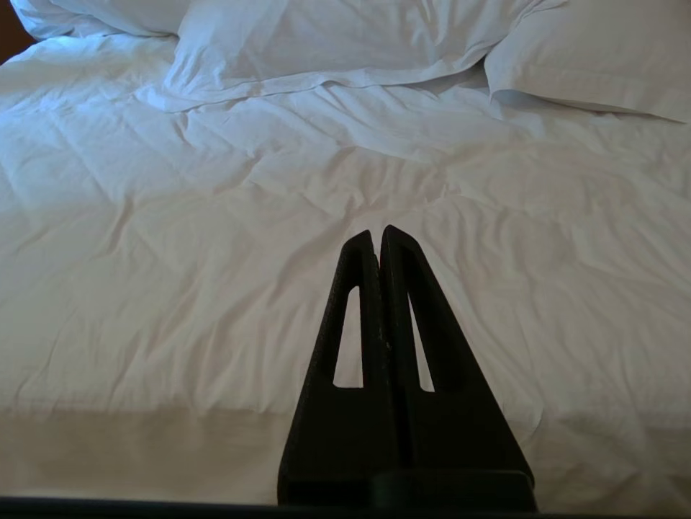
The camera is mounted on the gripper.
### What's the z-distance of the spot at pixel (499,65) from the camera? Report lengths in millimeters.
823 mm

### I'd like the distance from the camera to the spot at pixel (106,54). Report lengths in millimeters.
1052 mm

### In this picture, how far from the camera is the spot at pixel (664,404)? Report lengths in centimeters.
43.7 cm

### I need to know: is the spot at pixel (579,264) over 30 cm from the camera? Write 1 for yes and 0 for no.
1

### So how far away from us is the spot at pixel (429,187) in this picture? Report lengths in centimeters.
66.9 cm

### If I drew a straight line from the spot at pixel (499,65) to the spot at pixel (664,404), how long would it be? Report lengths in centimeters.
61.8 cm

